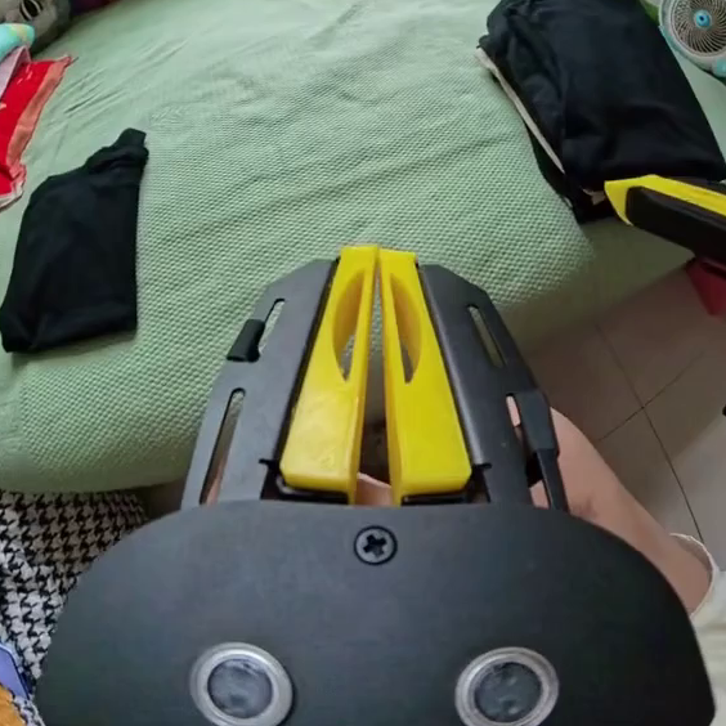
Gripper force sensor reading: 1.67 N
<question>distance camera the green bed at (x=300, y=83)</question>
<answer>roughly 0.503 metres</answer>
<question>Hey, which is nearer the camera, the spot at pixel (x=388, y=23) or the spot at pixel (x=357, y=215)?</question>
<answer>the spot at pixel (x=357, y=215)</answer>
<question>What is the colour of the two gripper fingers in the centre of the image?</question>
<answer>The two gripper fingers are yellow.</answer>
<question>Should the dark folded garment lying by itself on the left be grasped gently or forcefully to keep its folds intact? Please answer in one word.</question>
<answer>Gently</answer>
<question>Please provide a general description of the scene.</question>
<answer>The view looks past a gripper towards a bed with a textured cover, on which folded dark clothing rests at the left and a stack of dark clothing rests at the upper right. A second gripper tip enters from the right edge, near the stack. A tiled floor is visible at the lower right, and part of a fan appears in the upper right corner.</answer>
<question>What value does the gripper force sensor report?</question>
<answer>It reports 1.67 N.</answer>
